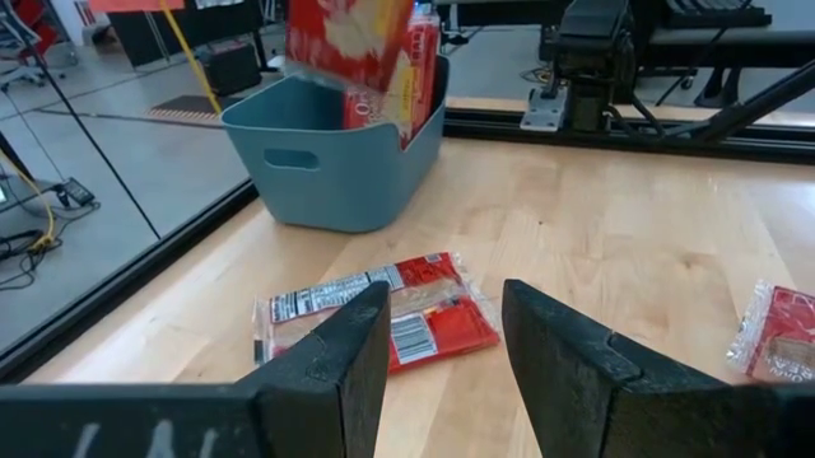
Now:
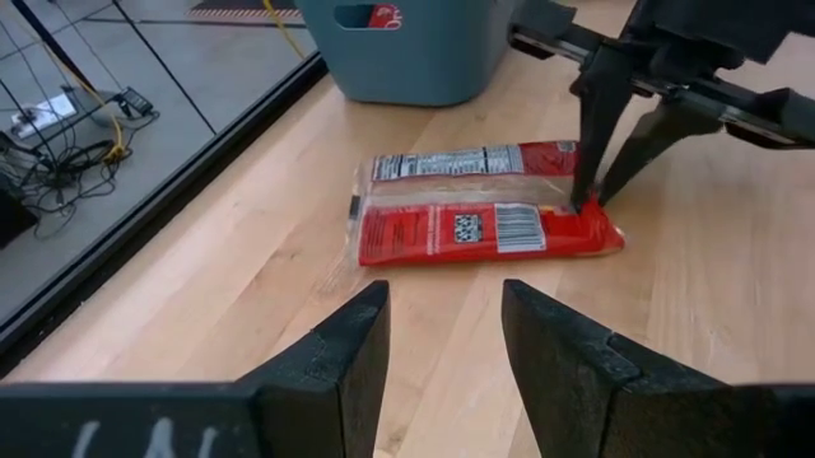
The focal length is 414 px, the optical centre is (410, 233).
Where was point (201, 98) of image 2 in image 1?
[148, 192]
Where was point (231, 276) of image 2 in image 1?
hidden
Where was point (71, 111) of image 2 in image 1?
[2, 198]
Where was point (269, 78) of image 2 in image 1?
[221, 176]
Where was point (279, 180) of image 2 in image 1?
[199, 296]
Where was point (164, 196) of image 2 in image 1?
[78, 311]
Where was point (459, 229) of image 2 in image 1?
hidden
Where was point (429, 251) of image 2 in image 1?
hidden
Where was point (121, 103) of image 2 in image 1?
[60, 193]
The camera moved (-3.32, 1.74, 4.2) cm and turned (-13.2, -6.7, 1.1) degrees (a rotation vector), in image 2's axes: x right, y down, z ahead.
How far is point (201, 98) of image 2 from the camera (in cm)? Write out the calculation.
Same point in image 1: (148, 192)
Lens distortion: small
Corrected for the turn = (148, 192) rotated by (13.2, 6.7, -1.1) degrees = (199, 102)
Disparity in y = 102 − 98 = 4 px, too small to triangulate
Depth by eye ≈ 239.3 cm
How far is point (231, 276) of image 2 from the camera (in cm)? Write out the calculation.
Same point in image 1: hidden, so can't triangulate
Depth by eye ≈ 28.3 cm
